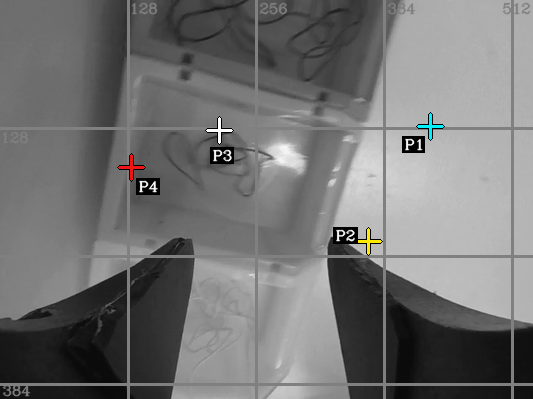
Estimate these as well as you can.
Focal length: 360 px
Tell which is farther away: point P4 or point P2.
point P2
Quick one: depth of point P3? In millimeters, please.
307
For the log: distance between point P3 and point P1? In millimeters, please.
197
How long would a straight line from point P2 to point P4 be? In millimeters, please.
232
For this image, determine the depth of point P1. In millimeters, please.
339
